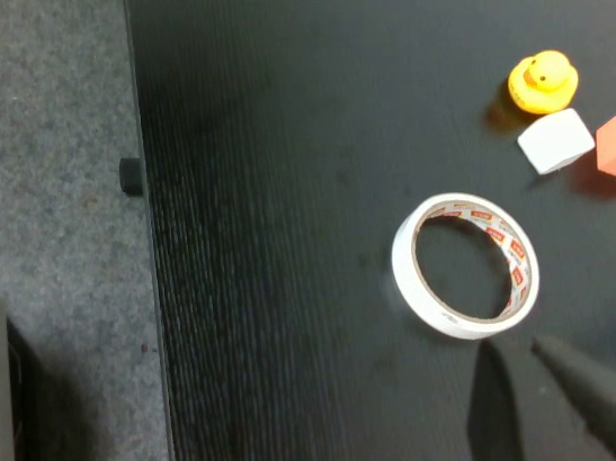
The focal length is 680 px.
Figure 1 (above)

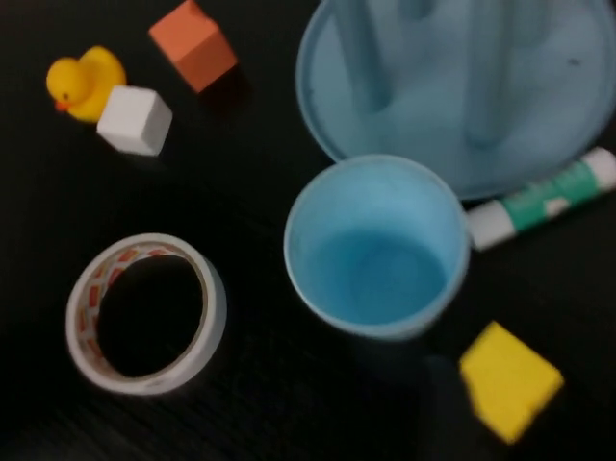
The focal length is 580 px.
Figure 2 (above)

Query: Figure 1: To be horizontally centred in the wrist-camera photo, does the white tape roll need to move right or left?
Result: Left.
